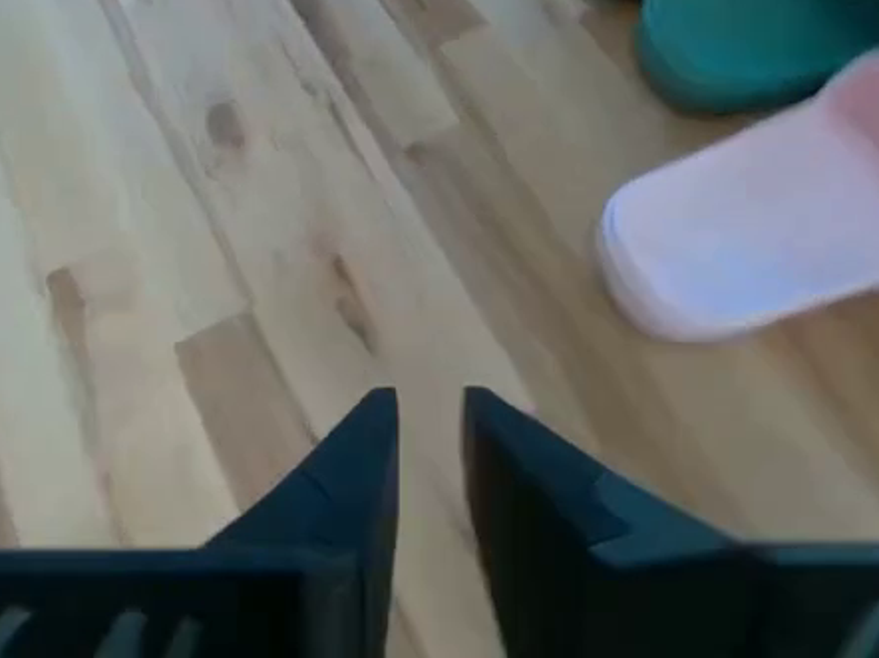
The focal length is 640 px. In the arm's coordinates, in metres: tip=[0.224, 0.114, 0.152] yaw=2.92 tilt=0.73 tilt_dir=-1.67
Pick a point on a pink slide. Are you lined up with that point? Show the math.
Pink slide: at (834, 205)
Where the gripper would land if lowered straight down: (444, 493)
Gap right in the image ≈ 0.175 m
Gap up in the image ≈ 0.120 m
Image right, in the arm's axes = (cos(yaw), sin(yaw)) = (cos(2.92), sin(2.92)) = (-0.976, 0.220)
Image up, in the arm's axes = (-sin(yaw), cos(yaw)) = (-0.220, -0.976)
Move = gap right × image right + gap up × image up = 0.175 × (-0.976, 0.220) + 0.120 × (-0.220, -0.976) = (-0.197, -0.079) m
Target = tip + move = (0.224, 0.114) + (-0.197, -0.079) = (0.027, 0.035) m
Distance to move = √((-0.197)² + (-0.079)²) = 0.212 m
Lined up (within 0.02 m)? 0.212 ≥ 0.02, so no
